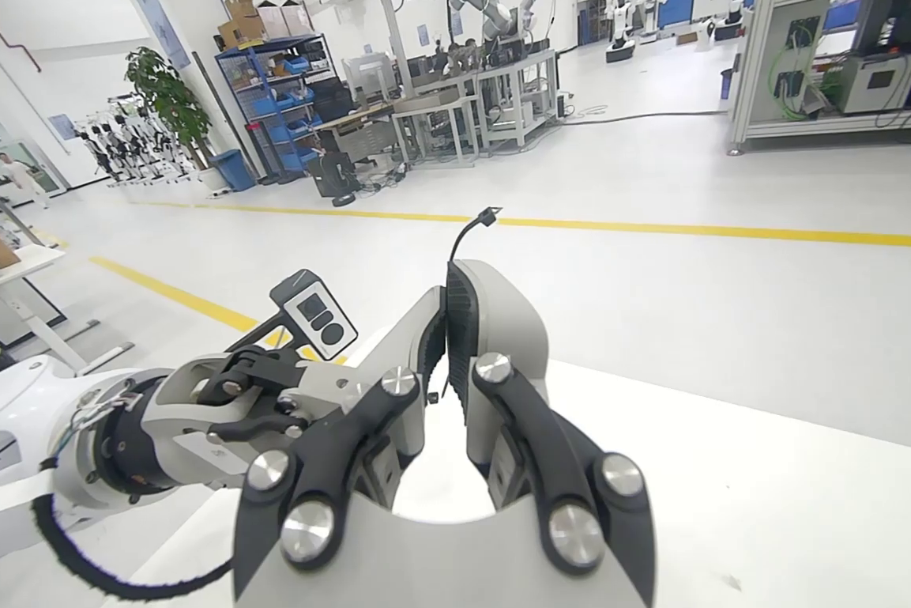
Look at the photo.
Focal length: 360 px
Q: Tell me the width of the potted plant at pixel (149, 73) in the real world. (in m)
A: 0.50m
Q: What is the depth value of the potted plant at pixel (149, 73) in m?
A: 4.18m
